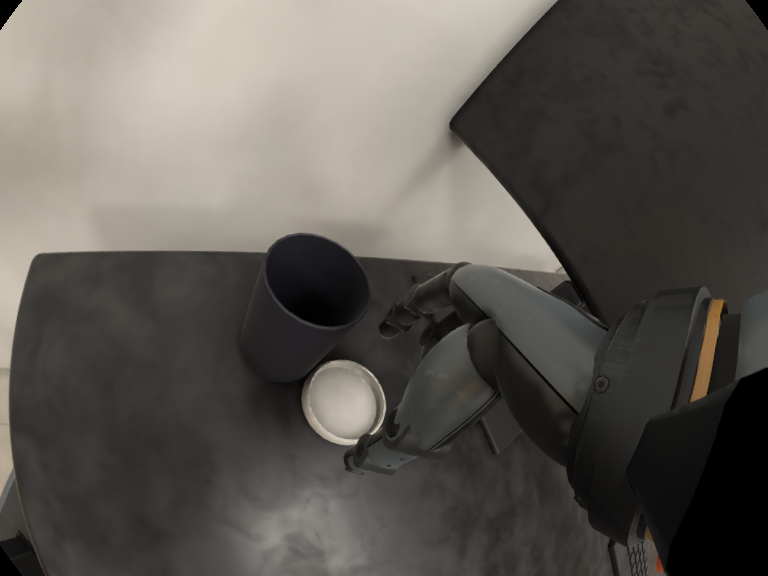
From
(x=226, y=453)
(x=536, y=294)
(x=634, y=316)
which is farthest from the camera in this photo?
(x=226, y=453)

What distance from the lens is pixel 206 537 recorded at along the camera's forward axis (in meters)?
0.104

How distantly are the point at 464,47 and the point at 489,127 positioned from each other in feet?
0.411

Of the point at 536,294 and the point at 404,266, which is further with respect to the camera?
the point at 404,266

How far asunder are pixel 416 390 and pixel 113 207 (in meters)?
0.462

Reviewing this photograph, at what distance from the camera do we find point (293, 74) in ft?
0.806

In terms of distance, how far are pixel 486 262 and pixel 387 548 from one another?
961 millimetres

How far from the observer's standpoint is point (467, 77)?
0.318 meters

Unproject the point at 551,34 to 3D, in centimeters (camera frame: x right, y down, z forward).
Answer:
(23.8, -36.1, 22.5)

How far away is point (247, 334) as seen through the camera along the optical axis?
0.180 metres

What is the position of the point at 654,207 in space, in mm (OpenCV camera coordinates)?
(281, -84, 183)

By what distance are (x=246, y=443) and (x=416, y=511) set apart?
6.25 inches

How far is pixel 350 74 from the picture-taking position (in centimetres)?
27.2

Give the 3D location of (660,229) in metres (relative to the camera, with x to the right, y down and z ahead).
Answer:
(0.284, -0.060, 0.180)

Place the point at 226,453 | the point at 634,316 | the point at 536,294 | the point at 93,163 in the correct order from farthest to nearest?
the point at 93,163, the point at 226,453, the point at 536,294, the point at 634,316

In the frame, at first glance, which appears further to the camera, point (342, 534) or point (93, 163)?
point (93, 163)

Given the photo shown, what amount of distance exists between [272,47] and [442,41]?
0.213 meters

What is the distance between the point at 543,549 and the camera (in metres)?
0.213

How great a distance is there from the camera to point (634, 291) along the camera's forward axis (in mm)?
208

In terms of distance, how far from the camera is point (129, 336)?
0.489 feet

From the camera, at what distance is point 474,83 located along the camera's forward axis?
331 millimetres

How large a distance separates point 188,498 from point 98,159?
38.9 cm

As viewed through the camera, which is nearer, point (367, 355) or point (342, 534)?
point (342, 534)
